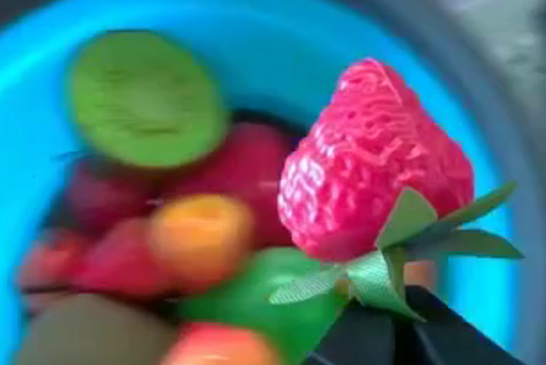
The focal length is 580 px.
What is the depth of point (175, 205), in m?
0.177
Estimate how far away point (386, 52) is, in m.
0.181
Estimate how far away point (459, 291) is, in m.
0.172
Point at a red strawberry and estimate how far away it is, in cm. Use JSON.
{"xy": [376, 150], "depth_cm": 10.0}
